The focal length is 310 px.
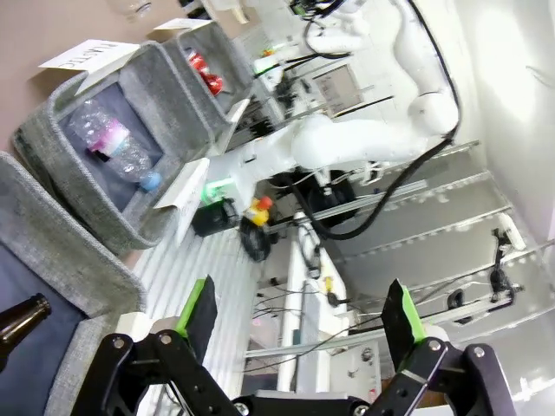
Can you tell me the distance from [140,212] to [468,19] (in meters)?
3.407

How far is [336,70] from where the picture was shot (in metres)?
2.591

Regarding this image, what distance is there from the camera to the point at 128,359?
0.092 meters

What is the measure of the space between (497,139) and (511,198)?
67.5 centimetres

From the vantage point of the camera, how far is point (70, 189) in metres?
0.299

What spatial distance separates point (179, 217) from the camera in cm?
44.1

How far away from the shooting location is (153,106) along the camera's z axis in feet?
1.682

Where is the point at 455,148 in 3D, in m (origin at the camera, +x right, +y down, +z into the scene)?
(2.305, -0.829, 3.569)

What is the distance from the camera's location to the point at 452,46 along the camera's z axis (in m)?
2.779

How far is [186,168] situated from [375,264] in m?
2.971

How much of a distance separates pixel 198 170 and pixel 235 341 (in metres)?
0.534

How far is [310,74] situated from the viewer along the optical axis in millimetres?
2752

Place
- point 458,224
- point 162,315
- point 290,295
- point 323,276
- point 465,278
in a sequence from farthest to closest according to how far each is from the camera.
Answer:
point 458,224 → point 465,278 → point 323,276 → point 290,295 → point 162,315

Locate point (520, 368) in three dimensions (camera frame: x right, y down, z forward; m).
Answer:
(2.100, 1.350, 1.874)

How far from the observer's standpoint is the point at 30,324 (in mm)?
226

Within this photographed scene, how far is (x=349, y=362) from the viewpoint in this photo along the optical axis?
3.432ft

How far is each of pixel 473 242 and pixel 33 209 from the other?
329.9cm

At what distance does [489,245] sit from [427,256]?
65.3 centimetres

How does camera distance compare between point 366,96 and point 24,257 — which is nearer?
point 24,257

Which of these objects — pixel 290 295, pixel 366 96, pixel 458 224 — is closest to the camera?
pixel 290 295

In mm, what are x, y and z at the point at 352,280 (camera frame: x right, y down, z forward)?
(784, 709, 3180)

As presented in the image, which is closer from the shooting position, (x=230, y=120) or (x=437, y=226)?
(x=230, y=120)

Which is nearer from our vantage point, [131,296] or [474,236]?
[131,296]
